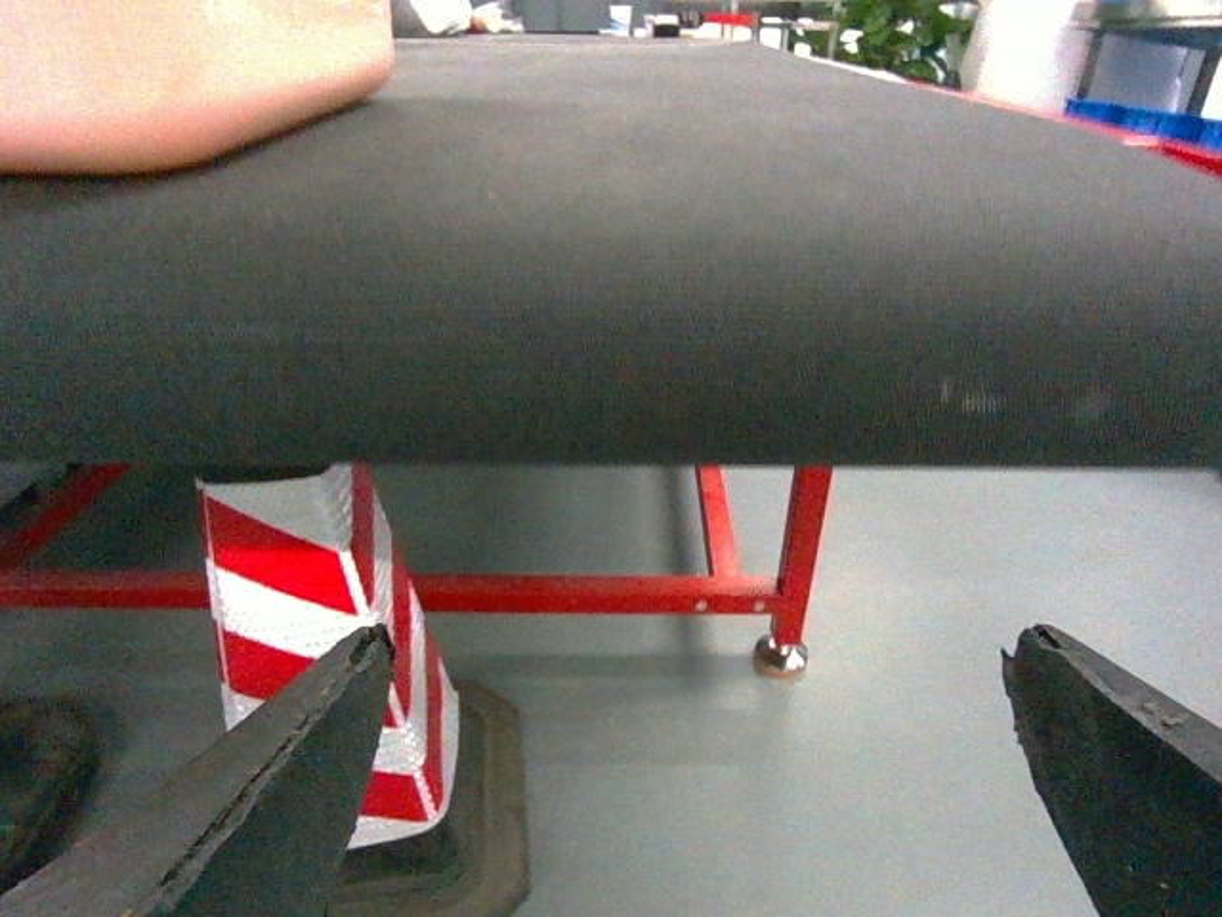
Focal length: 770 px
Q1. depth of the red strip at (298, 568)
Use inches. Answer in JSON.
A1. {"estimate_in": 22.4}

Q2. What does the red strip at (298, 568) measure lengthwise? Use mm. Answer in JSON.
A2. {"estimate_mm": 112}

